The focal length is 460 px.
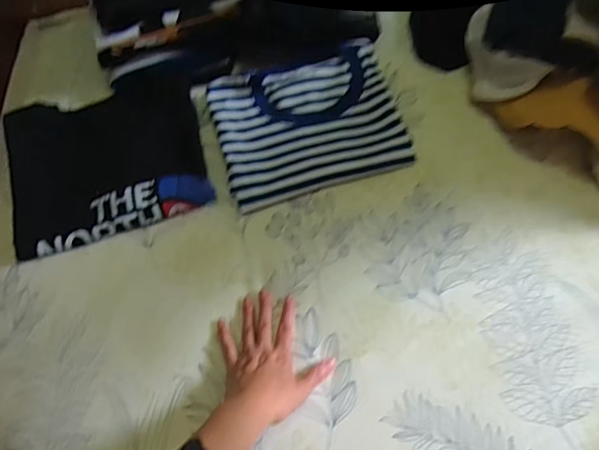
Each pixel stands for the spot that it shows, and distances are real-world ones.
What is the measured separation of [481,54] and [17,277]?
2.487 ft

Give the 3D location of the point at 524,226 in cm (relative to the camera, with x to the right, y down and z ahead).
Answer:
(31.1, 0.2, 61.8)

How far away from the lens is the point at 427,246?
615 mm

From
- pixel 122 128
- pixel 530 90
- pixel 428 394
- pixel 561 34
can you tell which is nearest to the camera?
pixel 428 394

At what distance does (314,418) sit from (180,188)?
36.5cm

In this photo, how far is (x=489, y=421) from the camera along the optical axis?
50.3cm

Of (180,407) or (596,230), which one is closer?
(180,407)

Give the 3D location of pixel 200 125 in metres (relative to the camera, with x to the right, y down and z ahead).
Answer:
(-0.160, -0.161, 0.763)

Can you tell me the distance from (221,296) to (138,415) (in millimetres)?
167

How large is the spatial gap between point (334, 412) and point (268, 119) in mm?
447

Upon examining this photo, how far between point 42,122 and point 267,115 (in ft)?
1.175

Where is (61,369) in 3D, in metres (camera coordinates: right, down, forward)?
(-0.293, 0.178, 0.591)

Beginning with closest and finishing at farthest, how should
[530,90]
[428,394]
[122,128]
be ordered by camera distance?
[428,394] < [530,90] < [122,128]

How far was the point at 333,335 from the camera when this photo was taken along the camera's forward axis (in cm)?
57.5

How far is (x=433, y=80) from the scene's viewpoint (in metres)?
0.768

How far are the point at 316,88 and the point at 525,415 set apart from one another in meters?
0.561

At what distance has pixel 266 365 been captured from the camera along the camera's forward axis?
0.537 metres

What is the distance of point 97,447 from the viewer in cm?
54.6

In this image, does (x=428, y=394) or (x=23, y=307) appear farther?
(x=23, y=307)

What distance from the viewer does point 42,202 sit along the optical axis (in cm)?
70.1

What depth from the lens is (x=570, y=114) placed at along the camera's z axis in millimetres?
616

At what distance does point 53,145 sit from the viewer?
75.0cm

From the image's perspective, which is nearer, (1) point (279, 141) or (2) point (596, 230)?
(2) point (596, 230)
